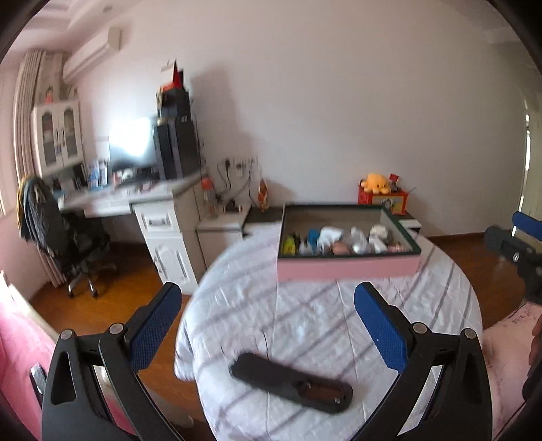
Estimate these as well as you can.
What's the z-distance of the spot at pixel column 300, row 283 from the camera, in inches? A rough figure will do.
14
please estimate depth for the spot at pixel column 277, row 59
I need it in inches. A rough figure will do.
43
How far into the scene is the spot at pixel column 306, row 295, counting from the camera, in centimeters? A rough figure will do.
33
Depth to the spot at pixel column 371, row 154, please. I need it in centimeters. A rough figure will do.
130
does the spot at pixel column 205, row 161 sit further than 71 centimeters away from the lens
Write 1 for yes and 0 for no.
1
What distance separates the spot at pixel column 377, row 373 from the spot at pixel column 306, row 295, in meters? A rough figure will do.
0.18
